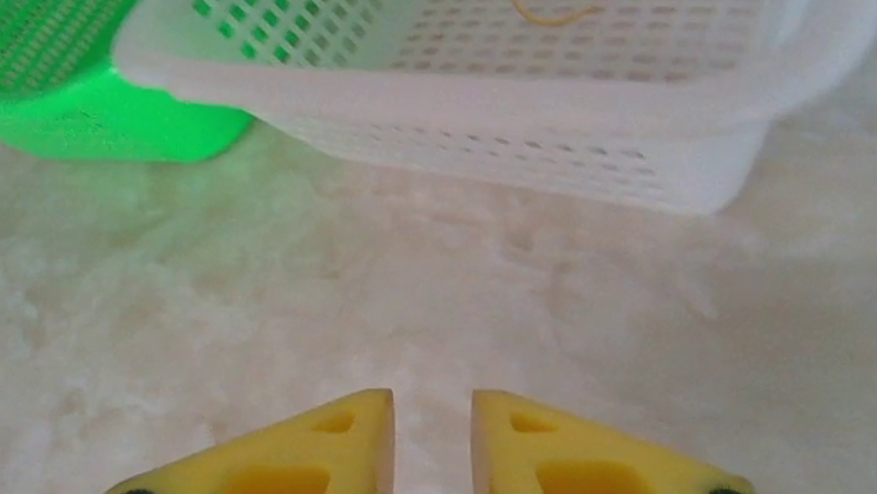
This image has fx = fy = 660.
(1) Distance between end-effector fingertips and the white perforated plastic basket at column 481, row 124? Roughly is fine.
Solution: About 8 cm.
